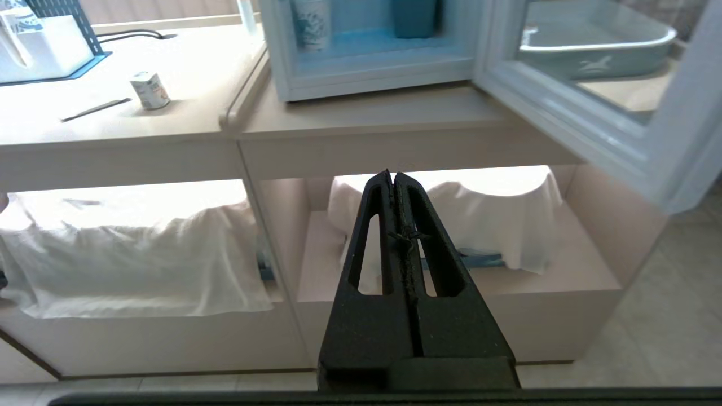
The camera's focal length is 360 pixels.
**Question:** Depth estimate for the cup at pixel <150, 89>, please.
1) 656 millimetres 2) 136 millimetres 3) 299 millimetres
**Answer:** 1)

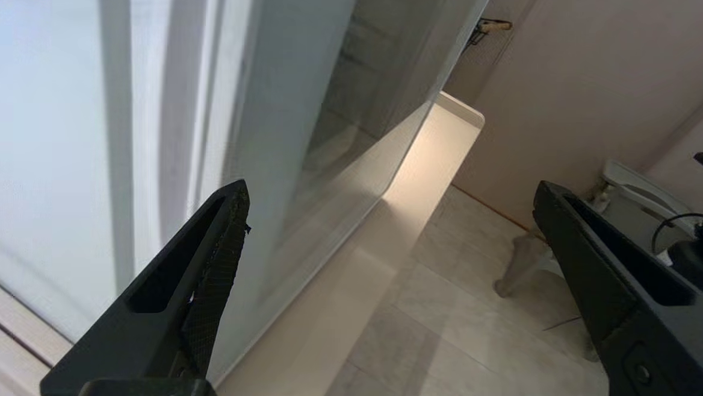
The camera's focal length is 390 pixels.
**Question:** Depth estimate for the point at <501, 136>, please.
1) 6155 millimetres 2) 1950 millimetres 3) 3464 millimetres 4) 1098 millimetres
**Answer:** 2)

